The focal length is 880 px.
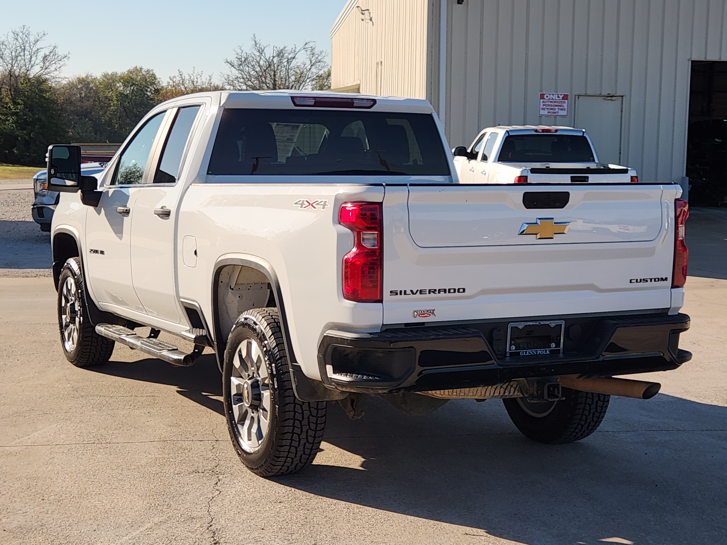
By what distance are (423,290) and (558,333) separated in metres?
0.80

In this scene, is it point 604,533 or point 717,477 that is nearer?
point 604,533

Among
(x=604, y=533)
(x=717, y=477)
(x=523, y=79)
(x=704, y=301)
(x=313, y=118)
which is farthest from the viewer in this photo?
(x=523, y=79)

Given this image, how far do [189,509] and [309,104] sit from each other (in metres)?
2.82

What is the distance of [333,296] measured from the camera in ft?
13.2

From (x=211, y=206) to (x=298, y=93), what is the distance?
4.28 ft

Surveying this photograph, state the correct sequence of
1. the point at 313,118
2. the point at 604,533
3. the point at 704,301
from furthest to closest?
the point at 704,301 > the point at 313,118 > the point at 604,533

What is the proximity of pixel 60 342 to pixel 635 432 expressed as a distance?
16.7 ft

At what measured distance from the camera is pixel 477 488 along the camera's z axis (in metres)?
4.61

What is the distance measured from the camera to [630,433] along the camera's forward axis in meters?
5.64

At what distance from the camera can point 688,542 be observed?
395 centimetres

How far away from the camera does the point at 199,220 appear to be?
17.0ft

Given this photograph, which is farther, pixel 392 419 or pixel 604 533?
pixel 392 419

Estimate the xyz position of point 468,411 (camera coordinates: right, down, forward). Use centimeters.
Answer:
(73, 97, 617)

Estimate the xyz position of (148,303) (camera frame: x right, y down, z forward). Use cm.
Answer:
(-148, 21, 606)

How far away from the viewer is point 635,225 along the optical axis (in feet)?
14.6

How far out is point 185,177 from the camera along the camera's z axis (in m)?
5.55

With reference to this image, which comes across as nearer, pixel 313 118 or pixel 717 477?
pixel 717 477

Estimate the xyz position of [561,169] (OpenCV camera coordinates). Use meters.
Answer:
(2.93, -1.53, 13.09)

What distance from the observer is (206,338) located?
17.7 feet

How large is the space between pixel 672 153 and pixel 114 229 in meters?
16.4

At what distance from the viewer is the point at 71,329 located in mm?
7266

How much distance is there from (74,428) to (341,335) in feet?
7.85
